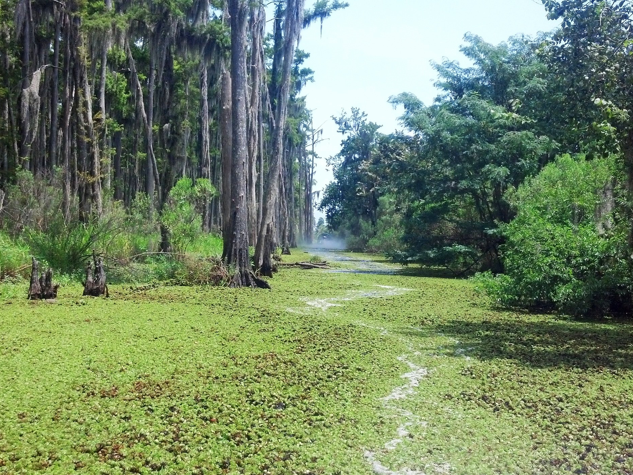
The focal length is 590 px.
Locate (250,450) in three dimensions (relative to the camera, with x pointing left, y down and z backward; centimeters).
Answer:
(35, 112, -312)

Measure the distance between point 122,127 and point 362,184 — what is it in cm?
2402

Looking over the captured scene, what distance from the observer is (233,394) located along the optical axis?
4.05 m

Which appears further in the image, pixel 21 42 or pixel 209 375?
pixel 21 42

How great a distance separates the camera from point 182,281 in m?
11.6

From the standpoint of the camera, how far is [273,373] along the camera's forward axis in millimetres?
4656

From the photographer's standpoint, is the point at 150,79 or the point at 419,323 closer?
the point at 419,323

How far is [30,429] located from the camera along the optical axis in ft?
10.5

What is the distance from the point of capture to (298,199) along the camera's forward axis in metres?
61.7

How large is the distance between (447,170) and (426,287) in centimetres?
630

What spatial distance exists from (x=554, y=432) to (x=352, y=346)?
2661mm

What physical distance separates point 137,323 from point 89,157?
11.0 m

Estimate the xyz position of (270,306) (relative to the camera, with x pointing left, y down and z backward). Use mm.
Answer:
(672, 1022, -8742)

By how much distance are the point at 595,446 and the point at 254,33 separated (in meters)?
15.6

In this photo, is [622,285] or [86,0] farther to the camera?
[86,0]

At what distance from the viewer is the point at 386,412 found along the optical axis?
3.87 meters

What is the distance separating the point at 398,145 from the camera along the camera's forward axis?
1030 inches

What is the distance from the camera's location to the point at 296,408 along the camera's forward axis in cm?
386

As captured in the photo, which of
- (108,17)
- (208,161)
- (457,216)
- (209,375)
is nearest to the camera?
(209,375)

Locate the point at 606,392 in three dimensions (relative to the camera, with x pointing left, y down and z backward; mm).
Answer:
(-2145, 1147, -4387)

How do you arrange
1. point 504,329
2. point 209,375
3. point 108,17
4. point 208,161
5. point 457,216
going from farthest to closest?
point 208,161 → point 457,216 → point 108,17 → point 504,329 → point 209,375

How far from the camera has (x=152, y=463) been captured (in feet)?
9.46

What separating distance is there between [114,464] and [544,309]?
8.11 metres
